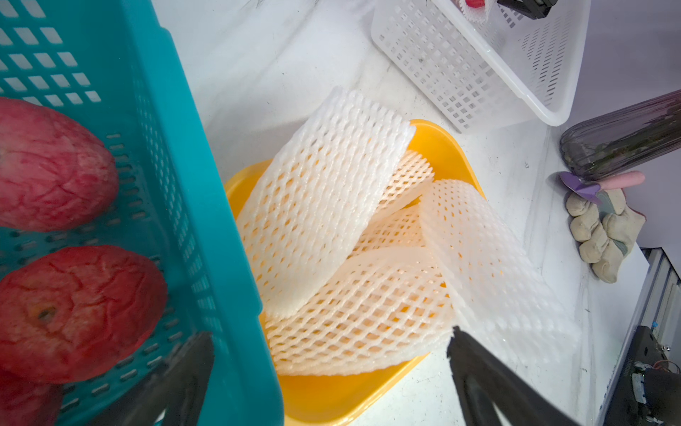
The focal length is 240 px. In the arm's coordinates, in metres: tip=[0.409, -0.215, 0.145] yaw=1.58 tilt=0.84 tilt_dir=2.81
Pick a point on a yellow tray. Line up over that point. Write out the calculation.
Yellow tray: at (368, 394)
Spot straight below the gripper: (297, 324)
Gap right in the picture ~ 0.046 m
Gap up in the picture ~ -0.039 m
Picture right, in the arm's axes = (cos(yaw), sin(yaw)) = (cos(1.58), sin(1.58)) = (-0.009, 1.000)
Picture up, in the arm's axes = (-sin(yaw), cos(yaw)) = (-1.000, -0.009)
Move = gap right * picture right + gap up * picture up = 0.046 * (-0.009, 1.000) + (-0.039) * (-1.000, -0.009) = (0.039, 0.046) m
Goal = tip + move = (0.409, -0.215) + (0.039, 0.046) = (0.448, -0.169) m
Length of the move = sqrt(0.039**2 + 0.046**2) = 0.060 m
Lined up to begin with (within 0.02 m)? 0.060 >= 0.02, so no
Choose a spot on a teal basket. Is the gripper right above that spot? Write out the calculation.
Teal basket: at (192, 184)
Spot straight below the gripper: (297, 324)
Gap right in the picture ~ -0.062 m
Gap up in the picture ~ 0.063 m
Picture right, in the arm's axes = (cos(yaw), sin(yaw)) = (cos(1.58), sin(1.58)) = (-0.009, 1.000)
Picture up, in the arm's axes = (-sin(yaw), cos(yaw)) = (-1.000, -0.009)
Move = gap right * picture right + gap up * picture up = -0.062 * (-0.009, 1.000) + 0.063 * (-1.000, -0.009) = (-0.062, -0.063) m
Goal = tip + move = (0.409, -0.215) + (-0.062, -0.063) = (0.347, -0.278) m
Length of the move = sqrt((-0.062)**2 + (-0.063)**2) = 0.088 m
Lined up (within 0.02 m)? 0.088 >= 0.02, so no
